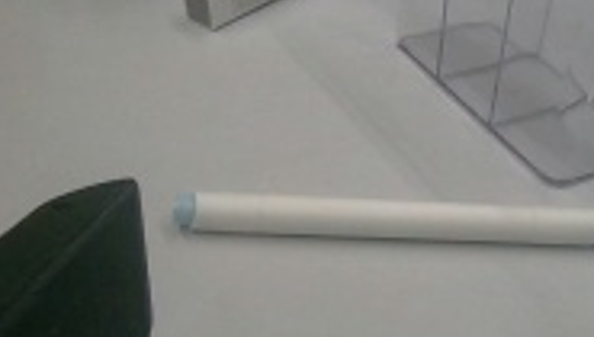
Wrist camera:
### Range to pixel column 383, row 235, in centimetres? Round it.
23 cm from the camera.

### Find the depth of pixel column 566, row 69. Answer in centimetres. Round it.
Its depth is about 23 cm.

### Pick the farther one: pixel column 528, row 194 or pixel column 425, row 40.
My answer is pixel column 425, row 40.

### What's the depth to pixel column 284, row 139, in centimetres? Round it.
28 cm or so.

